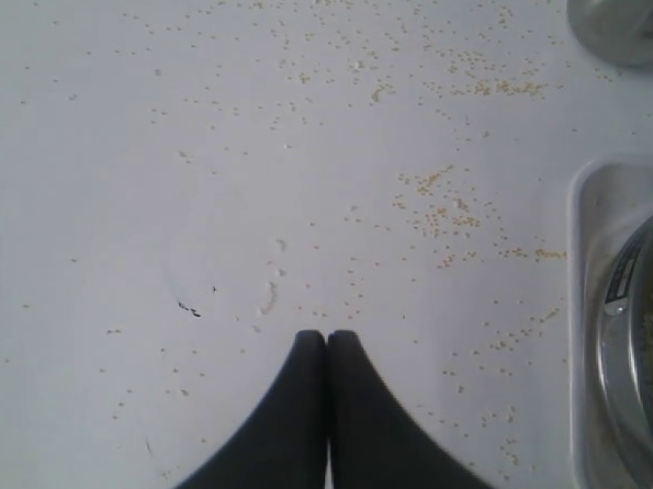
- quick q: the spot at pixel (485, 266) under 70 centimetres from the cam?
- Yep.
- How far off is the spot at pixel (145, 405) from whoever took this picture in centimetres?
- About 27.8 centimetres.
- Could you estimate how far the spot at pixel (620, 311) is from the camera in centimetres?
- About 26.3 centimetres.
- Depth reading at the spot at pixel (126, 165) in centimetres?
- About 31.1 centimetres.
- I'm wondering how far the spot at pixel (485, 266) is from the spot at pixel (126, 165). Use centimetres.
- About 21.2 centimetres.
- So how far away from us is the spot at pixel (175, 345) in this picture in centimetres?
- About 28.6 centimetres.
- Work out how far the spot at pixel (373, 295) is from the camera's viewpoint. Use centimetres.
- About 29.6 centimetres.
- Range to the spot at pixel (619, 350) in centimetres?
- About 26.3 centimetres.
